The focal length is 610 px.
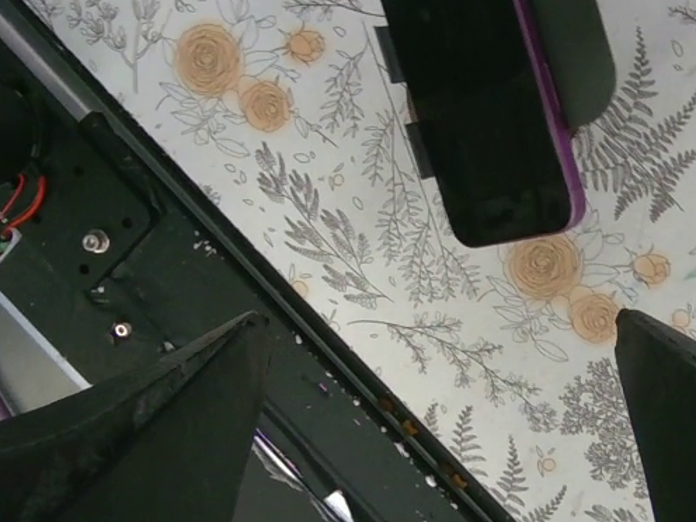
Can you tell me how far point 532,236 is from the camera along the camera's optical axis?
0.732 ft

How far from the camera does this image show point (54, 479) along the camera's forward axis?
7.5 cm

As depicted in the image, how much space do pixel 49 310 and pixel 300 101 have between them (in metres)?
0.200

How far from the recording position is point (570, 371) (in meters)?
0.323

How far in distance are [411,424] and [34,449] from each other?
0.979 feet

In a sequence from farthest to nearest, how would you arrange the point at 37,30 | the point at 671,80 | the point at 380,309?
the point at 37,30, the point at 380,309, the point at 671,80

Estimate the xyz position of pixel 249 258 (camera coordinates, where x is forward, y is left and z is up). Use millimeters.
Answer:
(362, 55, 1)

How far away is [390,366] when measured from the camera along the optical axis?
350 millimetres

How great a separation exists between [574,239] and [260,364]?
21.7 cm

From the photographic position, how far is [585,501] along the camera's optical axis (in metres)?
0.333

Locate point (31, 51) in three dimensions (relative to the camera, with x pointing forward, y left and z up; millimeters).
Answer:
(372, 177, 119)

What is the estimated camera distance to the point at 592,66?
0.188 meters

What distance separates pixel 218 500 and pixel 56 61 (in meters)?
0.327

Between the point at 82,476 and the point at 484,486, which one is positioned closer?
the point at 82,476

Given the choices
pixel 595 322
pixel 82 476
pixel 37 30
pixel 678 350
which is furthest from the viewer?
pixel 37 30

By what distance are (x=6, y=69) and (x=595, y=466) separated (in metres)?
0.401

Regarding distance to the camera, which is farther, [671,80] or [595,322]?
[595,322]

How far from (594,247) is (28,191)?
12.60 inches

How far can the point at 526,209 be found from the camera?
0.221m

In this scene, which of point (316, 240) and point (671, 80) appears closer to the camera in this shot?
point (671, 80)

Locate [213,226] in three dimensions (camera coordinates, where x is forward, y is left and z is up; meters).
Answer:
(0.364, 0.075, 0.020)

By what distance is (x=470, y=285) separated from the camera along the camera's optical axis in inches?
12.96

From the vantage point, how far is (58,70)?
1.218 feet
